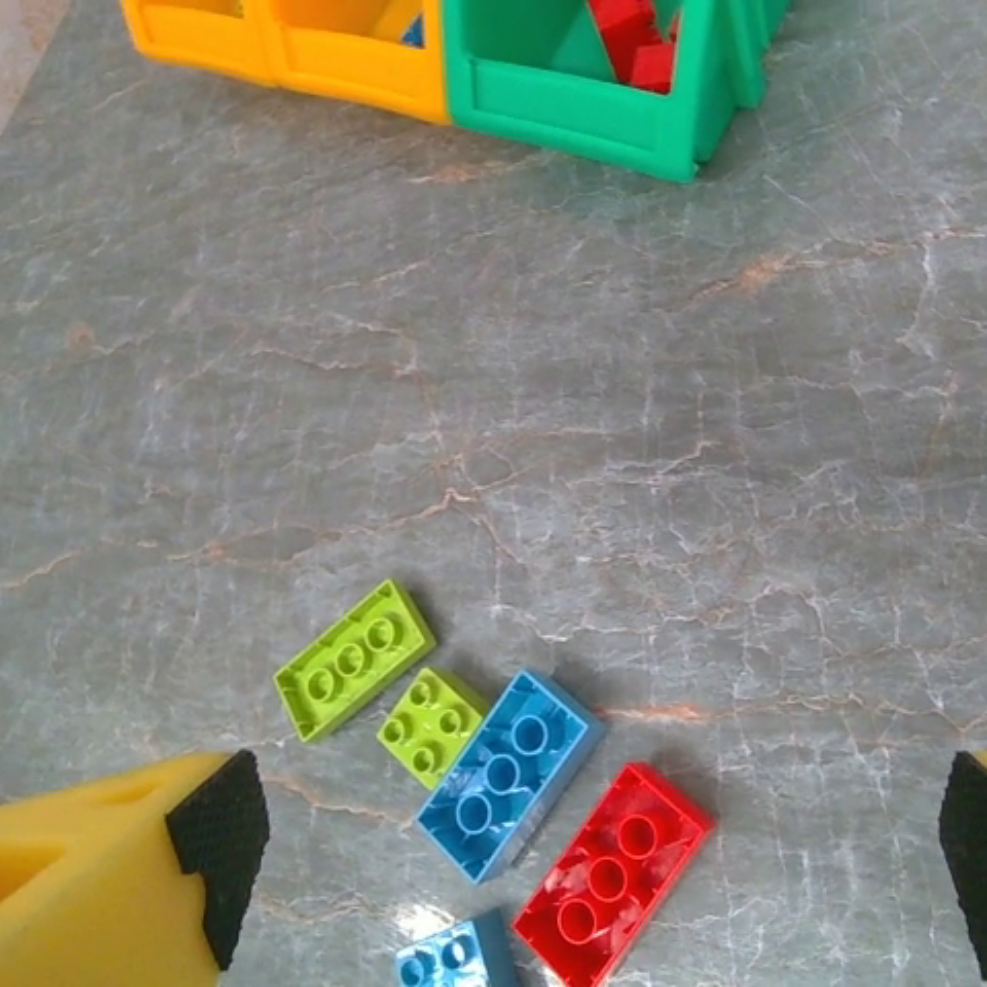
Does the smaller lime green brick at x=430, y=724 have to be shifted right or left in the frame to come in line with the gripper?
Right.
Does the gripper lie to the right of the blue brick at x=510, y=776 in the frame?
Yep.
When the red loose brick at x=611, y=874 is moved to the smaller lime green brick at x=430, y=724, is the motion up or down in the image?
Up.
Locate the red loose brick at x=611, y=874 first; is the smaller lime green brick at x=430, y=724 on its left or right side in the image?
Left.
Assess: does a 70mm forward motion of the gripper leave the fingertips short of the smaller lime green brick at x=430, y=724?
Yep.
